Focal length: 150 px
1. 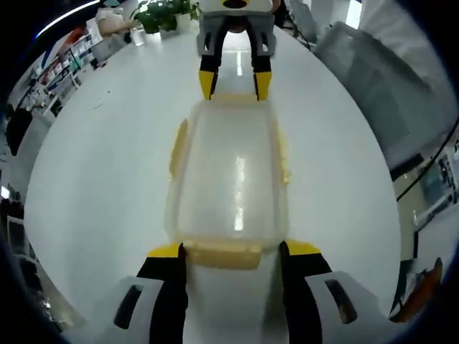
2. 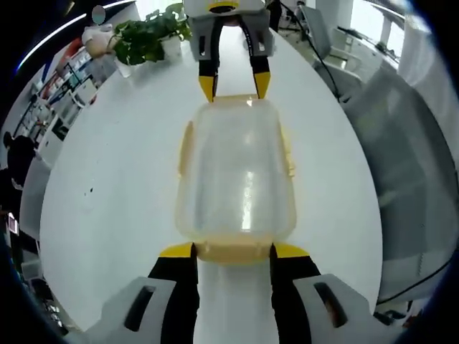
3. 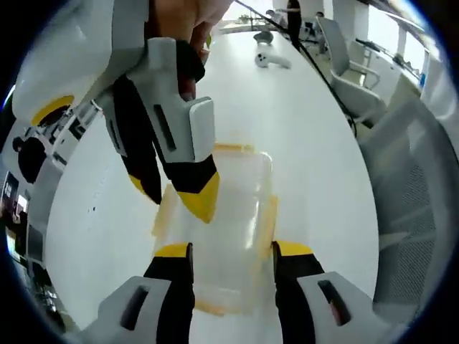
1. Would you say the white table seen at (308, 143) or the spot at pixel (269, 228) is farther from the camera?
the white table seen at (308, 143)
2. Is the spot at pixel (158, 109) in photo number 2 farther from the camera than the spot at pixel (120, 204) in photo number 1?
yep
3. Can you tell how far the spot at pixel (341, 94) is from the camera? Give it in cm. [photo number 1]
about 22 centimetres
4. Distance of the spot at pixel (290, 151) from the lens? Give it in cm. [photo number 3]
about 25 centimetres
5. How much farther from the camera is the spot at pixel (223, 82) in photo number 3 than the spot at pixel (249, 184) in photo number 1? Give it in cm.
27 centimetres
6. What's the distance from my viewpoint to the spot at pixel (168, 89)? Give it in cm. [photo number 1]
about 23 centimetres
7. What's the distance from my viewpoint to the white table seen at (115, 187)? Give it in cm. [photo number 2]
about 23 centimetres
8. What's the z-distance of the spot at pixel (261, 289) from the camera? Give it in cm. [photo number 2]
about 15 centimetres
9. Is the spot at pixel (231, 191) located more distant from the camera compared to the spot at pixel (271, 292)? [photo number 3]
yep
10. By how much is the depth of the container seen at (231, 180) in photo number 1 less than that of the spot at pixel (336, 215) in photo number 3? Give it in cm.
3 centimetres
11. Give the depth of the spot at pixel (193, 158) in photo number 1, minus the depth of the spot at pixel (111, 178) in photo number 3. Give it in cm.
-13 centimetres
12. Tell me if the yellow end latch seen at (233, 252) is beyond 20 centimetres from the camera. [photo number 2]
nope
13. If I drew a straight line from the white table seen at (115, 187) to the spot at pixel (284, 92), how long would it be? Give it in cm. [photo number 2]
about 42 centimetres
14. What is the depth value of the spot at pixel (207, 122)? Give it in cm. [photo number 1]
about 18 centimetres
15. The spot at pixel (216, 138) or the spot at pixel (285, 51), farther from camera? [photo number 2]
the spot at pixel (285, 51)
